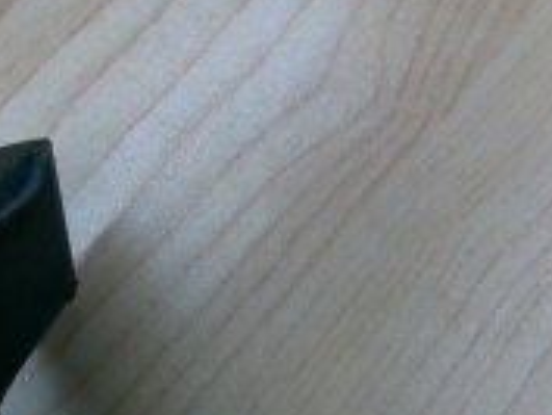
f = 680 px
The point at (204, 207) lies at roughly 4.0 in from the camera.
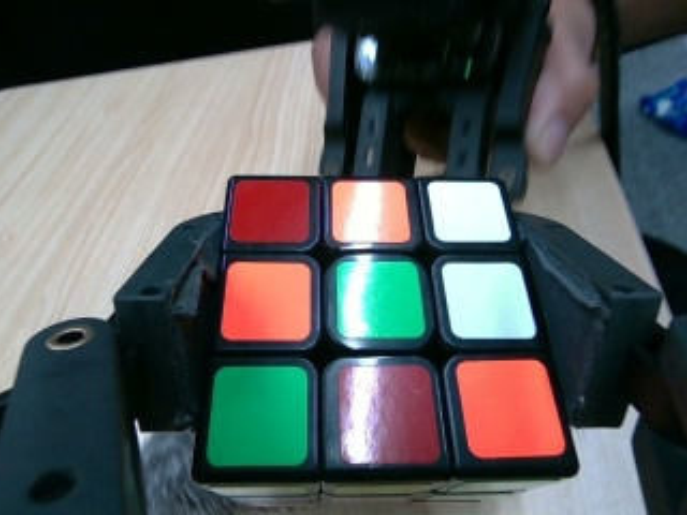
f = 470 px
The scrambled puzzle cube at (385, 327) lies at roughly 3.3 in from the camera.
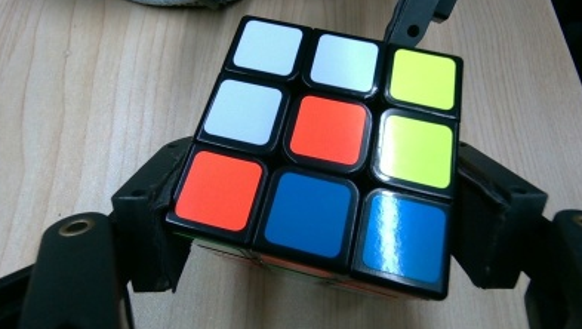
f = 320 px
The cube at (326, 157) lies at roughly 2.5 in from the camera.
